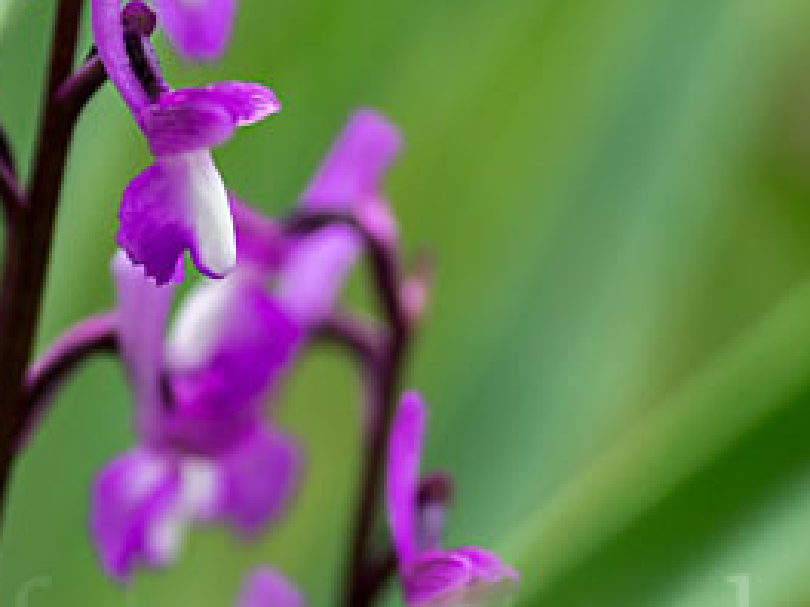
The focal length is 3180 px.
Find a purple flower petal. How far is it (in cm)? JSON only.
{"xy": [142, 338], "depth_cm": 18.3}
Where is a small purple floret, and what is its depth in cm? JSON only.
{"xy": [170, 133], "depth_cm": 16.6}
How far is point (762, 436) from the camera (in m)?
0.170
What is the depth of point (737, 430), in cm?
17.0
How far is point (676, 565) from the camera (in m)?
0.172
